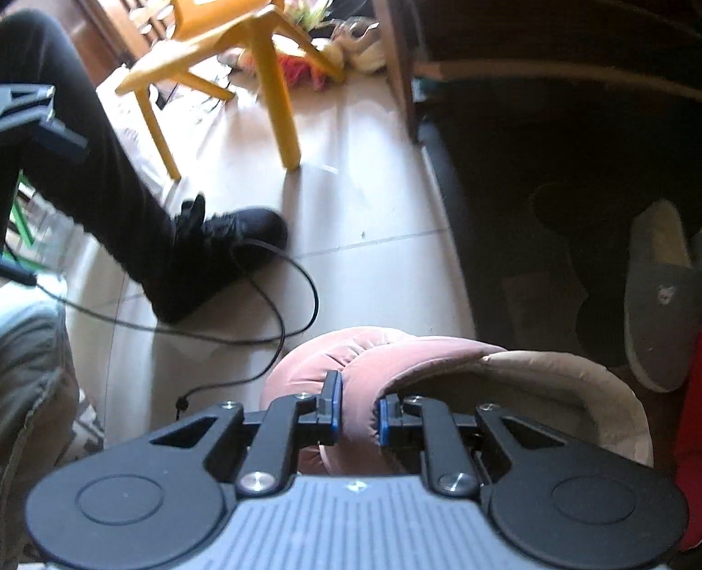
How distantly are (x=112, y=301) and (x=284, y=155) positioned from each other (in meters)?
0.431

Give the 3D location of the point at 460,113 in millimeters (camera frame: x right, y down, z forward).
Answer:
(197, -315, 542)

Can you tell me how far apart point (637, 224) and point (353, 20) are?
0.718 metres

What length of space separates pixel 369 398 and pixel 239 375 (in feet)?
1.154

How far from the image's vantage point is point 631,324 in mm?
298

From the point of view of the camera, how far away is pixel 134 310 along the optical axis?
519mm

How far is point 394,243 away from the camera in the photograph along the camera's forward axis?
0.452 metres

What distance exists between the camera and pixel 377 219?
1.560ft

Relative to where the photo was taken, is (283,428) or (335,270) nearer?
(283,428)

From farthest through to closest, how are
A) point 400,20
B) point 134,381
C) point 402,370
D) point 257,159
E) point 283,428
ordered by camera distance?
point 257,159, point 134,381, point 400,20, point 402,370, point 283,428

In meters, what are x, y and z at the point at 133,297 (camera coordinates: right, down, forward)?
(-0.400, 0.019, 0.532)

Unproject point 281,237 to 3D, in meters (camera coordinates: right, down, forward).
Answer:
(-0.100, -0.069, 0.484)

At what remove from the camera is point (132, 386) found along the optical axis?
1.480ft

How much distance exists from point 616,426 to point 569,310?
0.971 ft

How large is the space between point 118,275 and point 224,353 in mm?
342

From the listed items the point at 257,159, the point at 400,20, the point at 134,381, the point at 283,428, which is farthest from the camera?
the point at 257,159

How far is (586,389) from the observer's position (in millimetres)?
115

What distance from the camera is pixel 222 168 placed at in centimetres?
62.9

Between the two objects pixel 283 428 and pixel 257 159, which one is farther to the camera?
pixel 257 159

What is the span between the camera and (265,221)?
461mm

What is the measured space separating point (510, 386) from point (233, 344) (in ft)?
1.256

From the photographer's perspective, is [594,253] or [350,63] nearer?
[594,253]

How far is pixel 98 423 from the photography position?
351 mm
